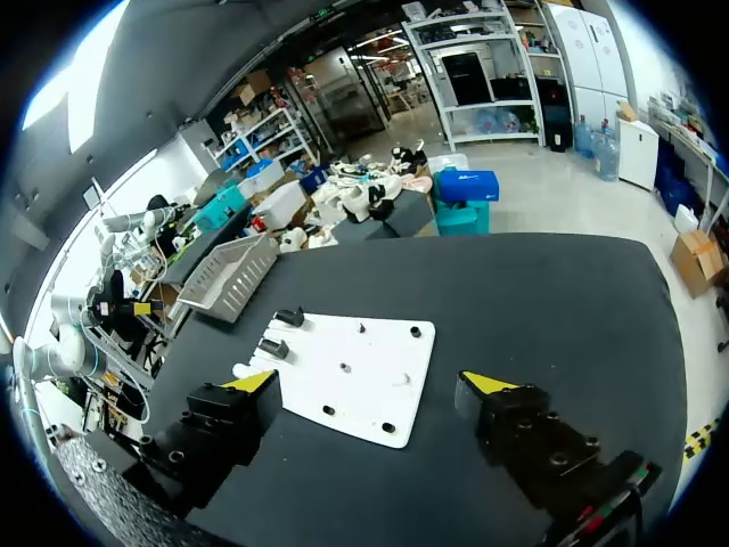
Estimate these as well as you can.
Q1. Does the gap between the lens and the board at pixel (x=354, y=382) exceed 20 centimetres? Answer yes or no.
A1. Yes.

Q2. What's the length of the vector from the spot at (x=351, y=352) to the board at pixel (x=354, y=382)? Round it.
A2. ~4 centimetres

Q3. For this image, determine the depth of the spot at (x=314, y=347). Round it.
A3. About 35 centimetres.

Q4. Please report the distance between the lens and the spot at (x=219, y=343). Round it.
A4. Depth: 47 centimetres.

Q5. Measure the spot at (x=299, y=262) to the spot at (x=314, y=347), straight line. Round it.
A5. My estimate is 26 centimetres.

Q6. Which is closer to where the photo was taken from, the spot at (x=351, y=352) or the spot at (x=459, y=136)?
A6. The spot at (x=351, y=352) is closer.

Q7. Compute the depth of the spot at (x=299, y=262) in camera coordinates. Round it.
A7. 55 centimetres from the camera.

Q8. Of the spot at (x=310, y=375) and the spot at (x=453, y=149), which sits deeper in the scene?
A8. The spot at (x=453, y=149) is further away.

